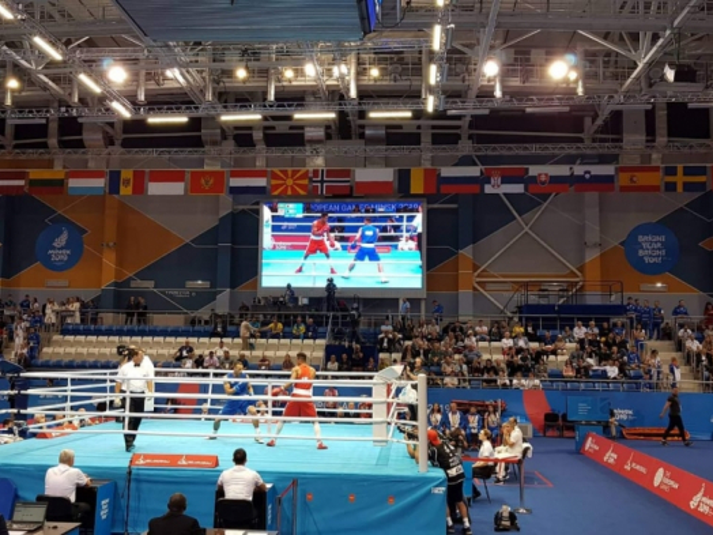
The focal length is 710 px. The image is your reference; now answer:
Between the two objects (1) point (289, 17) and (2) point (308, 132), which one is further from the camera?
(2) point (308, 132)

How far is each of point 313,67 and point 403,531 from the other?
15733 millimetres

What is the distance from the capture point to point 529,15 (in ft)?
58.1

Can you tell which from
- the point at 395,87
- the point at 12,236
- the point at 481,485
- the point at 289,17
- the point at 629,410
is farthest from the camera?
the point at 12,236

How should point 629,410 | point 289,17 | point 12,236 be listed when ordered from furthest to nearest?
point 12,236 → point 629,410 → point 289,17

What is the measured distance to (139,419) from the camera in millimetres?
10376

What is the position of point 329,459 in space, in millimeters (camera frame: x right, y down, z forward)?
(-340, 2447, 9089)

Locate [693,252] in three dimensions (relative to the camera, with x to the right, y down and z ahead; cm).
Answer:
(1349, -60, 2882)

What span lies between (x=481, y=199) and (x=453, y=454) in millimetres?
20488

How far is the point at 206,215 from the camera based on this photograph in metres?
30.3

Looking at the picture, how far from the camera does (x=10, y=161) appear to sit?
1223 inches

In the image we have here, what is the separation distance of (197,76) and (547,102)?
11226mm

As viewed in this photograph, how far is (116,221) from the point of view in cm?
3016

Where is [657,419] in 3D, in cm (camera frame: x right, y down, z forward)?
(874, 442, 2083)

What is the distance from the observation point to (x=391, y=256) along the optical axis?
90.6 ft

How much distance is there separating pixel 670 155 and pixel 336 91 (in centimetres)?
1375

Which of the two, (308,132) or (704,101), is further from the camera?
(308,132)

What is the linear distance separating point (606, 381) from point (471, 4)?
1170 centimetres

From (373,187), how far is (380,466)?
16.2 meters

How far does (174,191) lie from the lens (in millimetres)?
23991

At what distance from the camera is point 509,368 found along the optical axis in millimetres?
22477

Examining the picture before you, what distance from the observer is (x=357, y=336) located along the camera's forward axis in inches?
979

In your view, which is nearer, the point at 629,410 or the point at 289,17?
the point at 289,17
